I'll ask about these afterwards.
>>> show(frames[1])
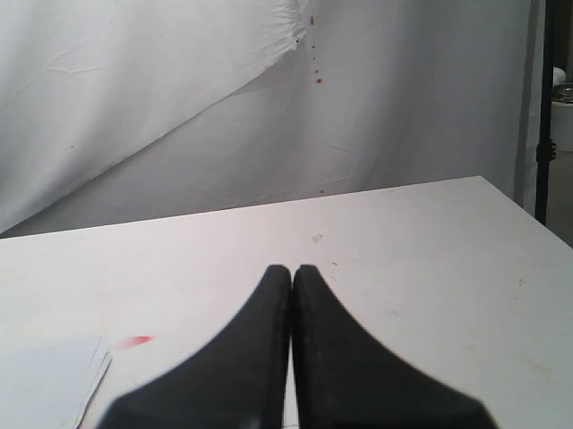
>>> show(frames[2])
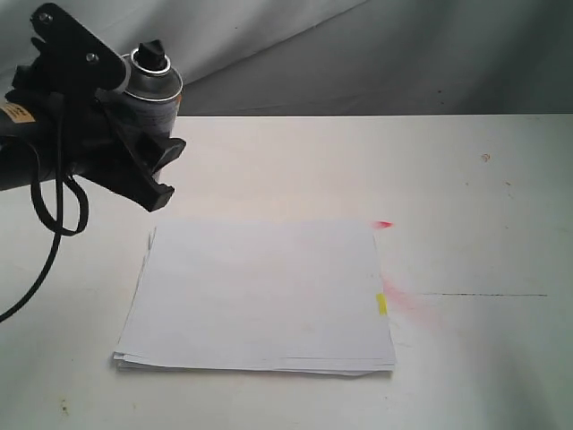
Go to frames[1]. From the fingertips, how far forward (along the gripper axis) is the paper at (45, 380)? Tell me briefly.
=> Looks like 0.221 meters.
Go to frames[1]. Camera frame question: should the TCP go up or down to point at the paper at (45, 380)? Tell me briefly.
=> Go down.
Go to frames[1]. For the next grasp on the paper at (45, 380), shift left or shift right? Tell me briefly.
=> For the paper at (45, 380), it's left.
